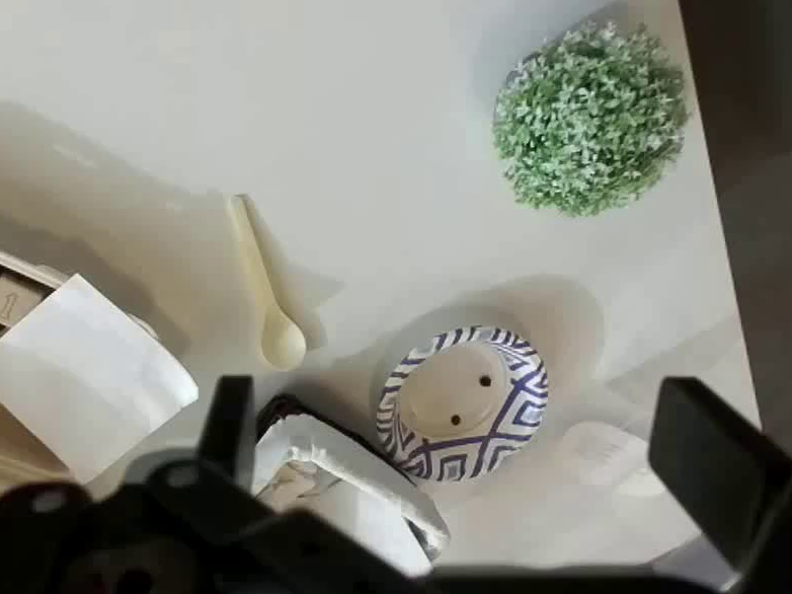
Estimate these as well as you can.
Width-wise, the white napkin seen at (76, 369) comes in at 4.9 inches.
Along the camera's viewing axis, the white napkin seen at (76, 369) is 21.0 inches out.
